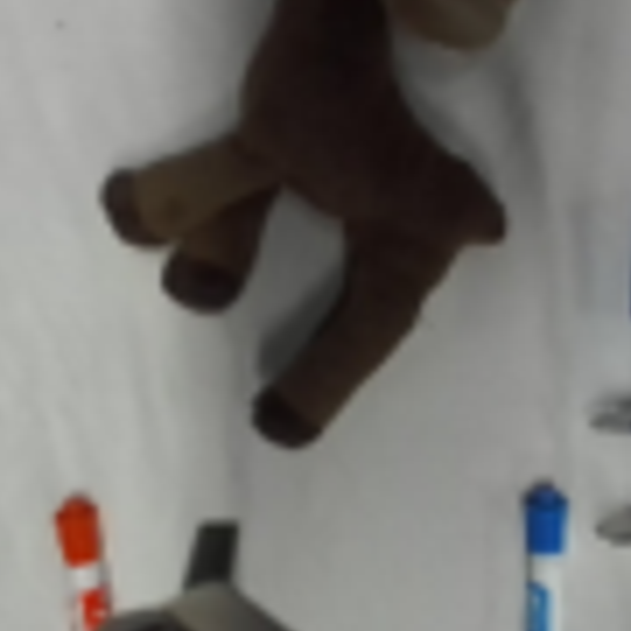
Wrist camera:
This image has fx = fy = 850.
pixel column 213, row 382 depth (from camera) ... 0.378 m
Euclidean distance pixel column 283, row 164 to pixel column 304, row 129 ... 0.015 m
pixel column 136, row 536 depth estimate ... 0.388 m
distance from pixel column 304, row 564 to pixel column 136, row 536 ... 0.081 m
